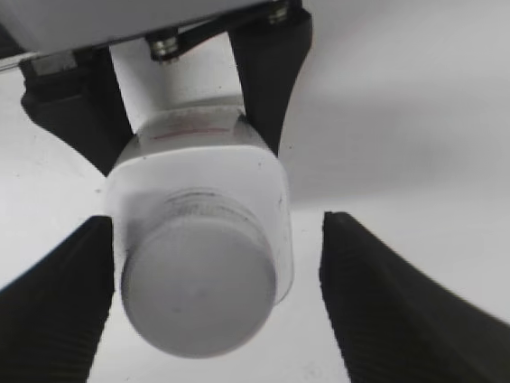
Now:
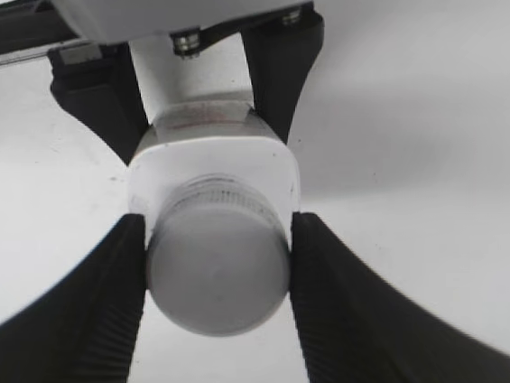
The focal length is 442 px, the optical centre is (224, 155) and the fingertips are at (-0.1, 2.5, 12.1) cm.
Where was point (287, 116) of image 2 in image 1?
[277, 122]
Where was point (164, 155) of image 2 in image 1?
[142, 169]
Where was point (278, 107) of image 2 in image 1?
[267, 112]
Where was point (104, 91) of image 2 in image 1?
[77, 102]
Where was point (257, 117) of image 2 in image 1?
[246, 124]
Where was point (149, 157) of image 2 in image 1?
[126, 171]
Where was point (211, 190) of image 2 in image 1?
[190, 205]
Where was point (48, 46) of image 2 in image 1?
[20, 56]
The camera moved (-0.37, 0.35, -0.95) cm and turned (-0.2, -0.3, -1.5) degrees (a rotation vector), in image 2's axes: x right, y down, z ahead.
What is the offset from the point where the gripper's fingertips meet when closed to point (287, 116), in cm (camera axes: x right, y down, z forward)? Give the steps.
In image 1: (277, 122)
Lens distortion: small
With the camera's turn undone = (277, 122) rotated by (0.2, 0.3, 1.5) degrees = (280, 122)
Disparity in x = 280 - 287 = -7 px, too small to triangulate
Depth by eye ~ 17.0 cm
Right of the camera = (x - centre x) * depth / focal length = (287 - 224) * 17.0 / 442 = 2.4 cm
Down from the camera = (y - centre y) * depth / focal length = (116 - 155) * 17.0 / 442 = -1.5 cm
Offset = (right, down, depth) - fingertips = (2.4, -1.5, 17.0) - (-0.1, 2.5, 12.1) = (2.5, -4.0, 4.9) cm
Between the fingers? no
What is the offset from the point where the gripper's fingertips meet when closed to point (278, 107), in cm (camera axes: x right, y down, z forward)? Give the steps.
In image 1: (267, 112)
Lens distortion: small
With the camera's turn undone = (267, 112) rotated by (0.2, 0.3, 1.5) degrees = (270, 112)
Disparity in x = 270 - 278 = -8 px, too small to triangulate
Depth by eye ~ 16.6 cm
Right of the camera = (x - centre x) * depth / focal length = (278 - 224) * 16.6 / 442 = 2.0 cm
Down from the camera = (y - centre y) * depth / focal length = (107 - 155) * 16.6 / 442 = -1.8 cm
Offset = (right, down, depth) - fingertips = (2.0, -1.8, 16.6) - (-0.1, 2.5, 12.1) = (2.1, -4.3, 4.5) cm
Between the fingers? no
